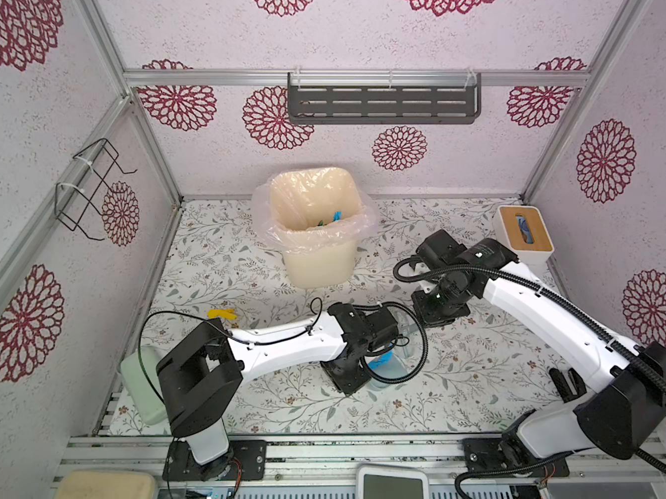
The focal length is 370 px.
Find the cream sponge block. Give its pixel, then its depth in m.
(137, 485), 0.697 m
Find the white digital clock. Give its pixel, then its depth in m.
(374, 481), 0.698 m
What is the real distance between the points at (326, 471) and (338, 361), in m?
0.272
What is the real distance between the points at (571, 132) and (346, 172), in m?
0.669
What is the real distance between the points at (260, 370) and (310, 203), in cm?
52.9
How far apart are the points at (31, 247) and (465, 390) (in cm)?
91.0
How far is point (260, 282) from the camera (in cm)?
103.5
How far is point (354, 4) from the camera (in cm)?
82.7
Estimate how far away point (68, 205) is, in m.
0.730
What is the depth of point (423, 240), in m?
0.648
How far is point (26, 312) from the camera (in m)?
0.674
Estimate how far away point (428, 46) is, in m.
0.900
